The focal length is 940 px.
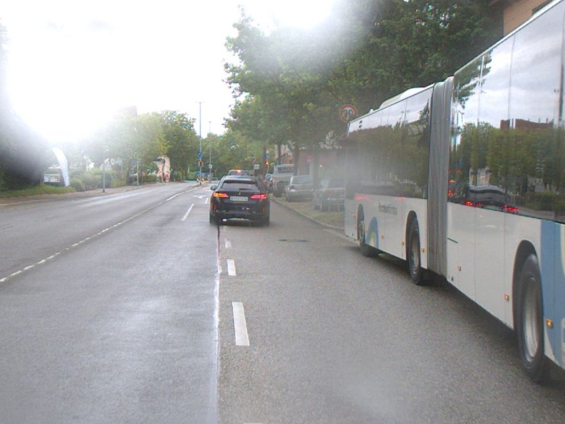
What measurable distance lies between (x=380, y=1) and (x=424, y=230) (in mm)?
17394

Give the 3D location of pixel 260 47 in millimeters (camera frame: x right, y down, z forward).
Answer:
(-1069, -7638, 45662)

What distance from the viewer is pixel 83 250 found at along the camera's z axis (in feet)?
60.2

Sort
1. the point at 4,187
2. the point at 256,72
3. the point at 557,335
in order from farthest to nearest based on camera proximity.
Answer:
the point at 4,187 → the point at 256,72 → the point at 557,335

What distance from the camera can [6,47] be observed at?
197 ft

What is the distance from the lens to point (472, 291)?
10018 mm

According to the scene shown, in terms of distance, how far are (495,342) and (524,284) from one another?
1.06 m

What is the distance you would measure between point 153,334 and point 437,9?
73.3ft

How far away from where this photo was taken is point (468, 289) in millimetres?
10272

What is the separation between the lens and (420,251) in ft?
46.5

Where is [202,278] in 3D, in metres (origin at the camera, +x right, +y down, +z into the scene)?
(-1.15, 0.91, 13.59)

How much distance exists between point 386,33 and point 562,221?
24766mm

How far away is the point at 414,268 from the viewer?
14.0 metres

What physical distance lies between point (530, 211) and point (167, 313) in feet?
13.6

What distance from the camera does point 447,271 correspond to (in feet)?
39.3

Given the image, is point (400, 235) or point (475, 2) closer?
point (400, 235)

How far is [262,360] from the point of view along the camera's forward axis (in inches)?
299

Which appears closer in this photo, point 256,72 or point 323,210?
point 323,210

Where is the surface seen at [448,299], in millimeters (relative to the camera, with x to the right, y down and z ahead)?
(2054, 1030, 11904)

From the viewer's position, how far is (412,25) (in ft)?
93.0

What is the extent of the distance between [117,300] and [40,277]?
264 centimetres

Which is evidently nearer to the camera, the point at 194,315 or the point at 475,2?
the point at 194,315

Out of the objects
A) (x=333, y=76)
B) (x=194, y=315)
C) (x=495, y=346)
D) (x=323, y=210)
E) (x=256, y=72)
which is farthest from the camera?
(x=256, y=72)
